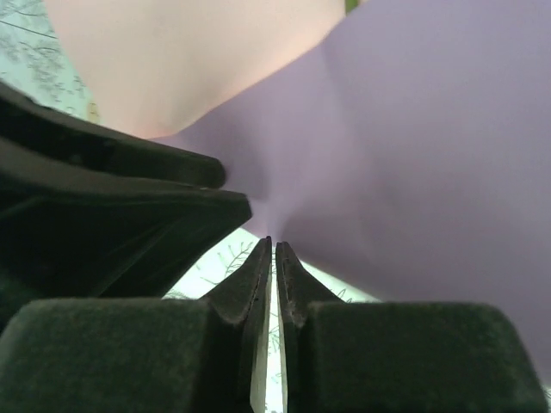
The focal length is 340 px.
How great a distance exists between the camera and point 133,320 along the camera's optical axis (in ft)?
0.109

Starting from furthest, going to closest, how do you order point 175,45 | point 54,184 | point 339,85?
1. point 175,45
2. point 339,85
3. point 54,184

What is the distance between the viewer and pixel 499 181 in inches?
4.59

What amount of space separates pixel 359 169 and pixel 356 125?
1.8 cm

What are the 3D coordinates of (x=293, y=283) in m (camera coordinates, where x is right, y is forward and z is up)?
(0.004, 0.094, -0.022)

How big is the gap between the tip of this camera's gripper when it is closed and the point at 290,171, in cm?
3.5

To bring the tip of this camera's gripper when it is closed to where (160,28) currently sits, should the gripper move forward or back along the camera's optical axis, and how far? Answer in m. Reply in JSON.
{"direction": "forward", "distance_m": 0.023}

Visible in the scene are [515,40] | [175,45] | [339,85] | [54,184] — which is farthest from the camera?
[175,45]

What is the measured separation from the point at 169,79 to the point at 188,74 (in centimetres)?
1.3

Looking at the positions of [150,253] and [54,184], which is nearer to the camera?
[54,184]

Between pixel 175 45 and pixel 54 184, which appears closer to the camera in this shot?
pixel 54 184

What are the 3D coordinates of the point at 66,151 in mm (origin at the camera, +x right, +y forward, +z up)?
(-77, 123, 20)

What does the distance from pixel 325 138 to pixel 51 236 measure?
0.104 m

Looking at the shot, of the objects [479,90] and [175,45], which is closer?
[479,90]

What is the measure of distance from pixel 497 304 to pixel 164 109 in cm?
17.8

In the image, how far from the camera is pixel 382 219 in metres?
0.137

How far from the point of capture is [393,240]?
0.450ft

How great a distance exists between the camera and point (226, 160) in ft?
0.555

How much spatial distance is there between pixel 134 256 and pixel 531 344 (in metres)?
0.146

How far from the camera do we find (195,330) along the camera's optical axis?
3.3 centimetres

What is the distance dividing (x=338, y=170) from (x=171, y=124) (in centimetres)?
9.6

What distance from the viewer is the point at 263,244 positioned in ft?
0.452

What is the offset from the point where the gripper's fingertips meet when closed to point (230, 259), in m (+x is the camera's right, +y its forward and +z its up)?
(-0.024, 0.033, -0.010)

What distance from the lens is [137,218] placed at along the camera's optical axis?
0.114 meters

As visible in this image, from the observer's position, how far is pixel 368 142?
13.5cm

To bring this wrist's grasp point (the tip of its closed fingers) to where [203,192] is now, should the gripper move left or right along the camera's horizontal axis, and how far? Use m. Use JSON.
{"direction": "left", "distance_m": 0.027}

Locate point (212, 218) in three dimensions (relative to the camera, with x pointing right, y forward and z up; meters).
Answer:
(-0.026, 0.137, -0.006)
